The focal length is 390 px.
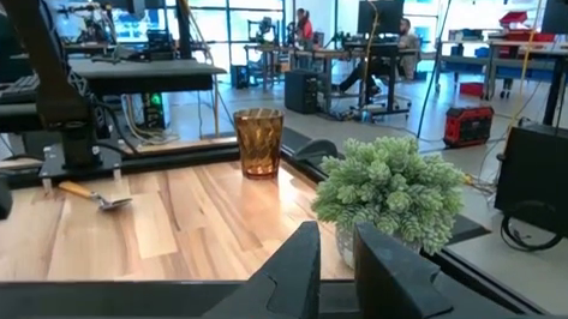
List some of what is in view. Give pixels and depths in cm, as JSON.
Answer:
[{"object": "cup", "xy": [258, 140], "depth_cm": 67.9}, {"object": "spoon", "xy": [96, 196], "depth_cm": 61.8}]

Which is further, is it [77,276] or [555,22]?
[555,22]

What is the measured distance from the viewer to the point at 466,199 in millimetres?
2669

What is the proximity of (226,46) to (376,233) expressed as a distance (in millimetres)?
5606

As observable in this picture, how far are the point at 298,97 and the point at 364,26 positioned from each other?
1181 millimetres

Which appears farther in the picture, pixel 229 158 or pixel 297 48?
pixel 297 48

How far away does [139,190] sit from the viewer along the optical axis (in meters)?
0.66

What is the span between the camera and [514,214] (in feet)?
7.53

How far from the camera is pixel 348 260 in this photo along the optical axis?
0.43 metres

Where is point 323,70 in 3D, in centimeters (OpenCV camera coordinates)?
(50.3, -111.9, 488.5)

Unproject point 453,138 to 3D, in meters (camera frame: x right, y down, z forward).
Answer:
(1.615, -0.200, 3.627)

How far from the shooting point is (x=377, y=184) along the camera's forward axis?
14.97 inches

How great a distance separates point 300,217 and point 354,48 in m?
4.21

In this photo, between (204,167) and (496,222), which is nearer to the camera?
(204,167)

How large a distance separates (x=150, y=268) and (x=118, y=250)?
65mm

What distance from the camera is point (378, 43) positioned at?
4331 millimetres

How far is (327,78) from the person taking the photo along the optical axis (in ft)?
15.69

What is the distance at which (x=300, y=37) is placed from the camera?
5300 mm
